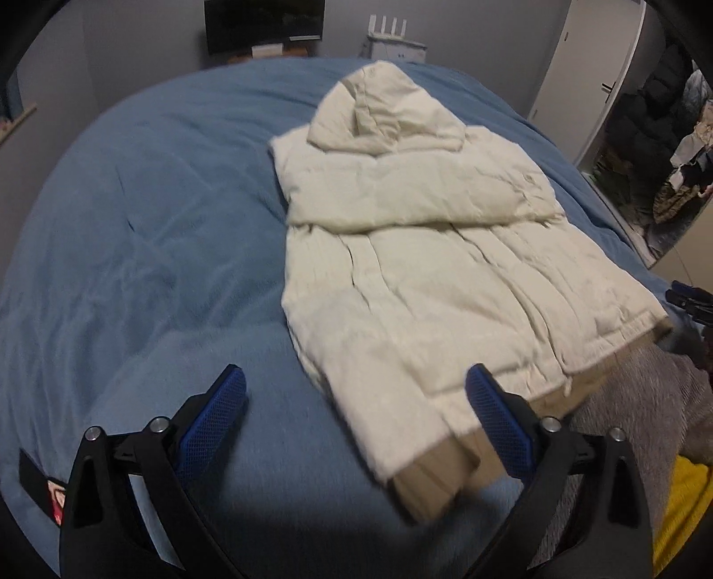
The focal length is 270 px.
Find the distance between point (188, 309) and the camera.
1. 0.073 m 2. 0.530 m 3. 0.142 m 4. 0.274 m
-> 4.
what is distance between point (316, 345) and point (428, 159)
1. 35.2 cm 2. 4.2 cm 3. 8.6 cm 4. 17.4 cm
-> 1.
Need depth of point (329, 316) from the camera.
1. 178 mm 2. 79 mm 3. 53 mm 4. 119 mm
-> 1.
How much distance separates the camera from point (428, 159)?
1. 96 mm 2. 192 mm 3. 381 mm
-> 3.
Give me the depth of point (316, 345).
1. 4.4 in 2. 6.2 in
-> 2.
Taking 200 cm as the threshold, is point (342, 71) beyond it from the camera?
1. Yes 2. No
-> 2.
